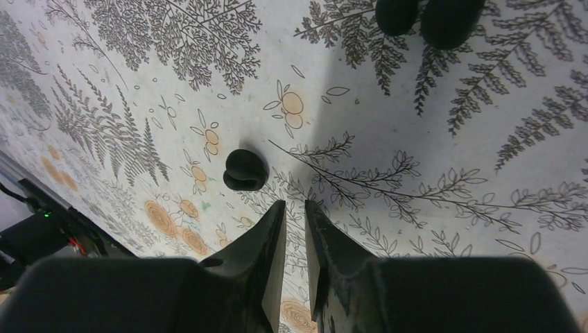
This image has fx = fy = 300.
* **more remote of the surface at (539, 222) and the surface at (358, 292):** The surface at (539, 222).
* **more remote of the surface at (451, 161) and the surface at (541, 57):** The surface at (451, 161).
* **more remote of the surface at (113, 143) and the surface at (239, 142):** The surface at (113, 143).
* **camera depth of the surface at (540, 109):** 0.083 m.
